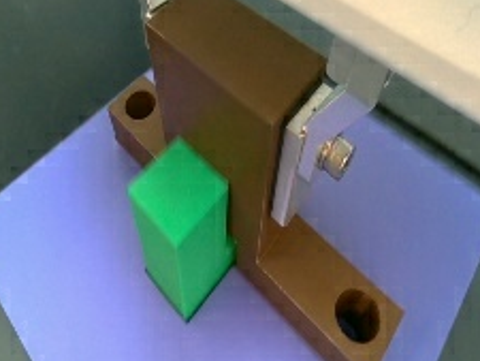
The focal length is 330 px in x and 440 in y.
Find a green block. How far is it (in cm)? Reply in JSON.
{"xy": [178, 223], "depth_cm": 13.1}
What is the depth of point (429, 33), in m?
0.06
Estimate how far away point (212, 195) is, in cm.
13.7
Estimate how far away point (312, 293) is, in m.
0.15
